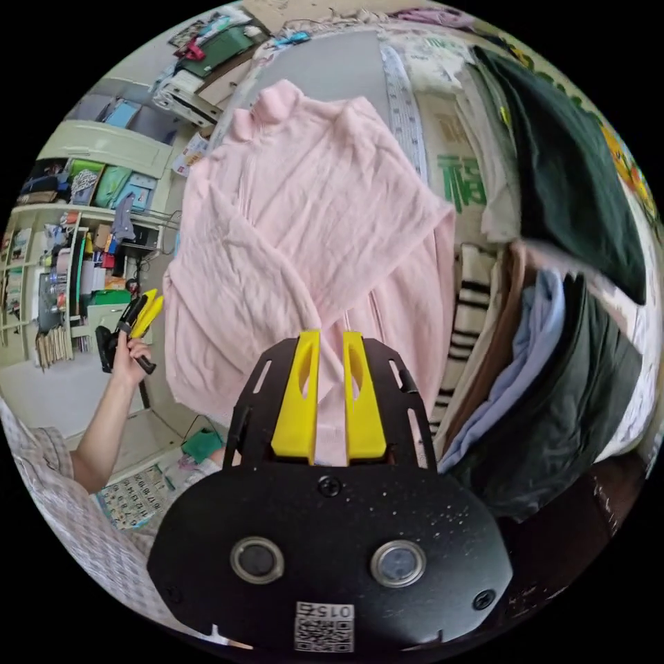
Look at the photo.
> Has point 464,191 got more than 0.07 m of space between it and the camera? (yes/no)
yes
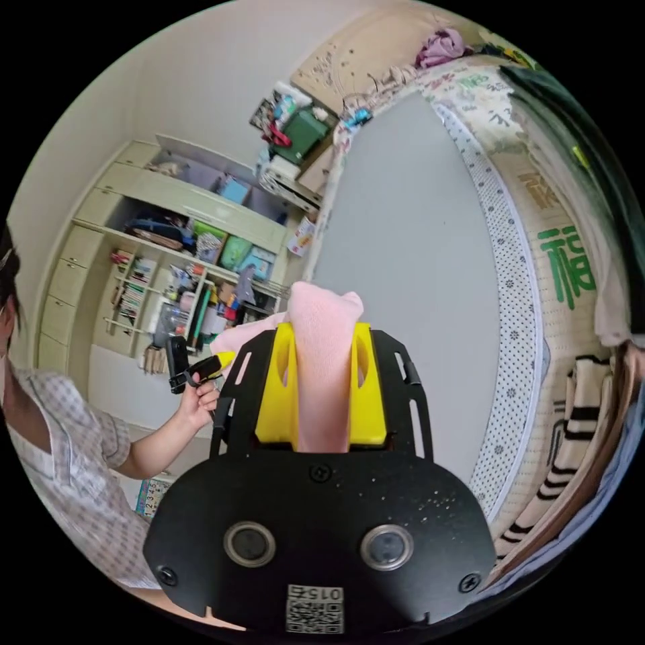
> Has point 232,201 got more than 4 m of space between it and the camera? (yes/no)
no
